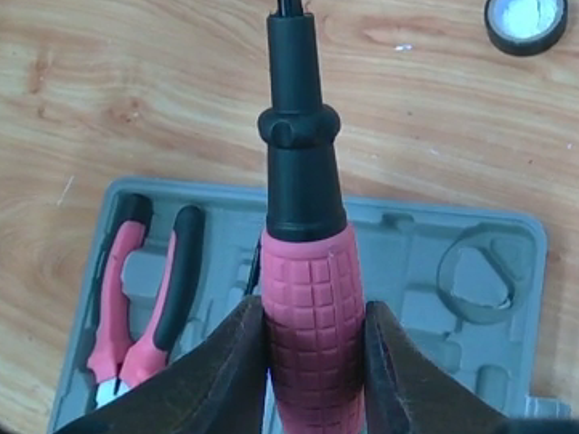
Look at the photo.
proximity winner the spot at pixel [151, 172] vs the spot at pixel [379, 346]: spot at pixel [379, 346]
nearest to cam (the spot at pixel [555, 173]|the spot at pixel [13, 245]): spot at pixel [555, 173]
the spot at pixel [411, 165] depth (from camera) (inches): 13
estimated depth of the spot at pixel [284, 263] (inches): 5
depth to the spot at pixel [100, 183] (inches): 16
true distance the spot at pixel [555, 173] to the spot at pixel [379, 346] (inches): 9
